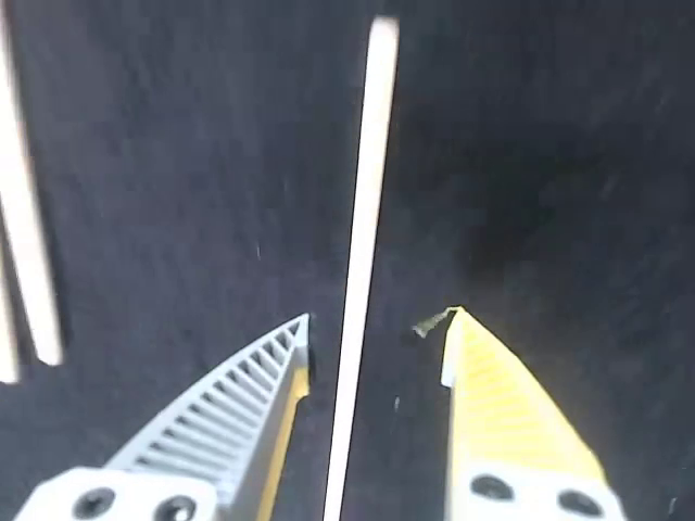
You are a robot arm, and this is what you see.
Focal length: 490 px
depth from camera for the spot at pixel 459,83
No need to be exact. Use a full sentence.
From where the picture was taken, the spot at pixel 459,83 is about 0.11 m away.
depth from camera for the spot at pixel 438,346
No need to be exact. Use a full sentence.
From where the picture was taken, the spot at pixel 438,346 is about 0.15 m away.
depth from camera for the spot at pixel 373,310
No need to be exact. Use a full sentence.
From where the picture was taken, the spot at pixel 373,310 is about 0.14 m away.
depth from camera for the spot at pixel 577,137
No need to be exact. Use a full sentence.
From where the picture was taken, the spot at pixel 577,137 is about 0.12 m away.
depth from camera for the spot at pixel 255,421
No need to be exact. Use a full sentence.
From where the picture was taken, the spot at pixel 255,421 is about 0.09 m away.
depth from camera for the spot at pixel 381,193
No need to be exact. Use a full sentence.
From where the picture was taken, the spot at pixel 381,193 is about 0.12 m away.
